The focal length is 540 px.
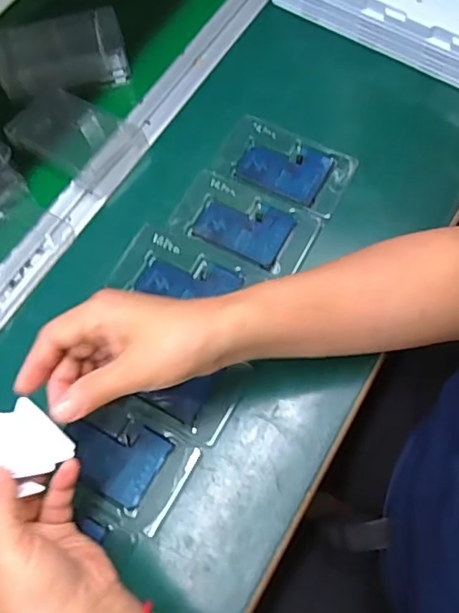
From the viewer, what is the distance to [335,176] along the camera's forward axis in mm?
509

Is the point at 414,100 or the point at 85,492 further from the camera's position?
the point at 414,100

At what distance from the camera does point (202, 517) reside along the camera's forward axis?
1.351 ft

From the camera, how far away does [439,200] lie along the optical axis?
1.643 feet

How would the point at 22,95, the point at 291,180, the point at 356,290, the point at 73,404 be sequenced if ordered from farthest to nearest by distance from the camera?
the point at 22,95, the point at 291,180, the point at 356,290, the point at 73,404

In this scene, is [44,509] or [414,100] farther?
[414,100]

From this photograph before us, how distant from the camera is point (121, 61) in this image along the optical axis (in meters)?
0.564

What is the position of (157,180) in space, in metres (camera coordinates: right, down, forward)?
(-0.067, -0.121, 0.522)

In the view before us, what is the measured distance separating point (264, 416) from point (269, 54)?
40.0cm

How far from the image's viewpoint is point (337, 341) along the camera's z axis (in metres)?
0.384

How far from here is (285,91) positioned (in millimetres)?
570

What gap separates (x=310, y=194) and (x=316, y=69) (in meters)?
0.173

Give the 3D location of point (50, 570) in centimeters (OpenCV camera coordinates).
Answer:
(-9.9, 14.7, 31.0)

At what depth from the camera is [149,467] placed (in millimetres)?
426

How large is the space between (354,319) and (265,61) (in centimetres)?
35.5

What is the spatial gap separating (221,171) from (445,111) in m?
0.252

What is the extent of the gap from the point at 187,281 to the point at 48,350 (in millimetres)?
158

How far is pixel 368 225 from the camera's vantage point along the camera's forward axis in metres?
0.495

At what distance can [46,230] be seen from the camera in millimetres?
515

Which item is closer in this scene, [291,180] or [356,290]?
[356,290]

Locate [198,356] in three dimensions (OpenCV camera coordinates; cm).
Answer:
(-1.8, 3.1, 34.1)

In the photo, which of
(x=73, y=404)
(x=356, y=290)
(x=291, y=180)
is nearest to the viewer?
(x=73, y=404)

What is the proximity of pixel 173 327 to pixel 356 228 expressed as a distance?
236 millimetres
